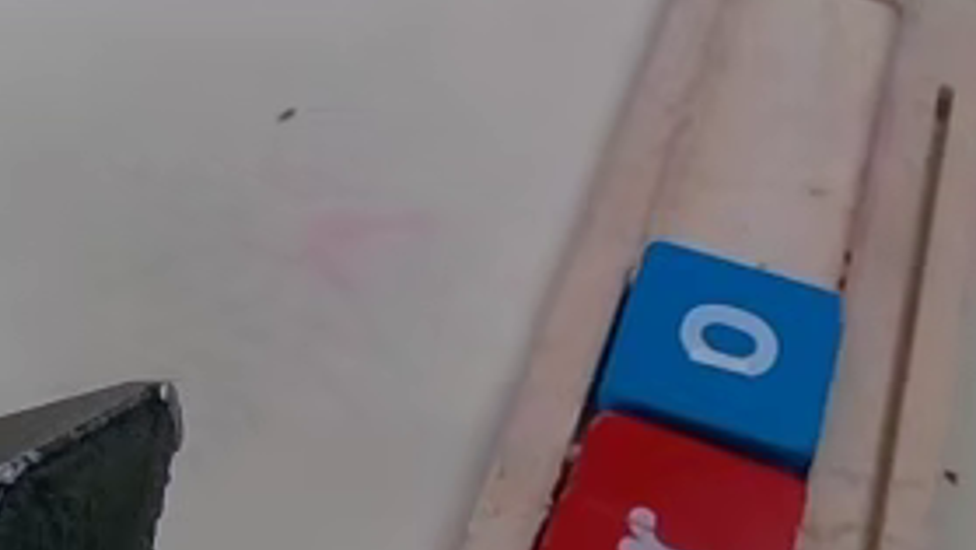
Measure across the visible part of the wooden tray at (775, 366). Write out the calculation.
Actual size ~ 6.1 cm
Edge pixels: (554, 293), (946, 424)
Apparent size = sqrt((946 - 554)**2 + (424 - 293)**2) = 413 px
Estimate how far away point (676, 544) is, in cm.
17.9
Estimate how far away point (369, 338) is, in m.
0.20
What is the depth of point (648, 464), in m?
0.18
